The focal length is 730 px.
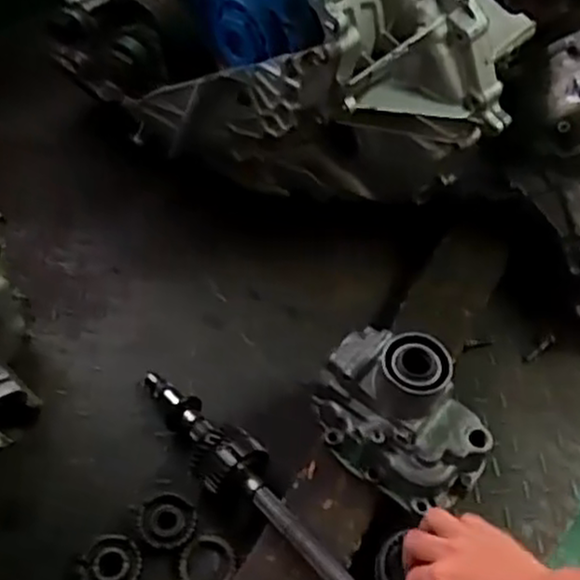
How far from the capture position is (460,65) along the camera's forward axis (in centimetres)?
77.4

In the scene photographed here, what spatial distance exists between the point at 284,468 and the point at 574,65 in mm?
539

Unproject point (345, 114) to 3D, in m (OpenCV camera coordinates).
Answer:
(0.056, -0.177, 0.744)

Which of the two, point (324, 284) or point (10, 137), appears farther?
point (10, 137)

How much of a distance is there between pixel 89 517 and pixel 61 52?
639mm

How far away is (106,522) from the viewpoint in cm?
74.3

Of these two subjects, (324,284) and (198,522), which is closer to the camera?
(198,522)

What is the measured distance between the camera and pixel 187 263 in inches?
36.40

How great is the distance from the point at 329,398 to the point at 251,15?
0.39 meters

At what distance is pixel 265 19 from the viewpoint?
2.395ft

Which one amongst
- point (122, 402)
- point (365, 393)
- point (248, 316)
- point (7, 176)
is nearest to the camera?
point (365, 393)

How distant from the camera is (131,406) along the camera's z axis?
79.8 centimetres

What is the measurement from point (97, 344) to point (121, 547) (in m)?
0.25

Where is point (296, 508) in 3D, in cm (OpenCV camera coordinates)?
(0.7, 21.4, 71.3)

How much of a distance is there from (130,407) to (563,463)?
1.584ft

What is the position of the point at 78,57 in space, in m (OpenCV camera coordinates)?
(-0.292, -0.321, 1.016)

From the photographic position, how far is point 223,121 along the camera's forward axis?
0.84 m

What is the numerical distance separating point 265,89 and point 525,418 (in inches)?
18.54

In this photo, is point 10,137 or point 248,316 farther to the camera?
point 10,137

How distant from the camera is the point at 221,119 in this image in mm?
842

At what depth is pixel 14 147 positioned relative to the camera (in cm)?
108.2

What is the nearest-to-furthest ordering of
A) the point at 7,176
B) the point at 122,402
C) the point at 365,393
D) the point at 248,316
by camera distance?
the point at 365,393, the point at 122,402, the point at 248,316, the point at 7,176

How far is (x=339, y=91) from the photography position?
2.373ft
